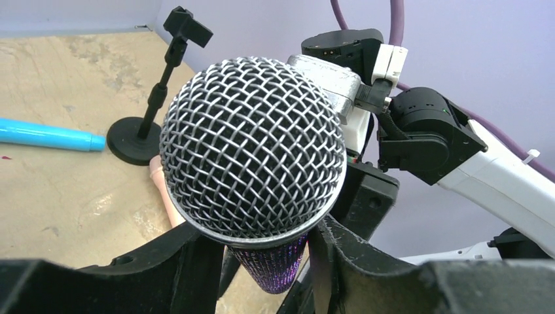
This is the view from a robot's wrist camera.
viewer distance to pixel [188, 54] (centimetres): 79
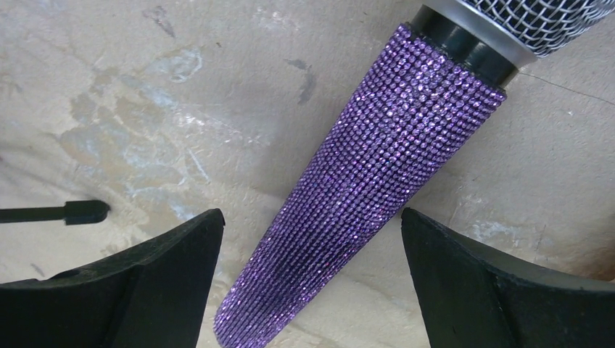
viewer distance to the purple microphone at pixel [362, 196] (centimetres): 11
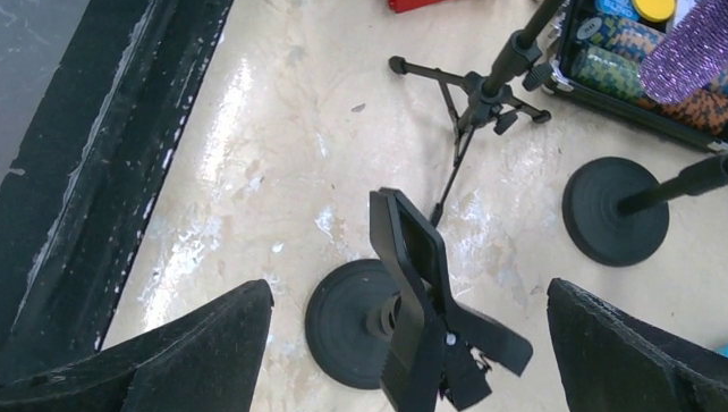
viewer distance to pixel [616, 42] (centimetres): 47
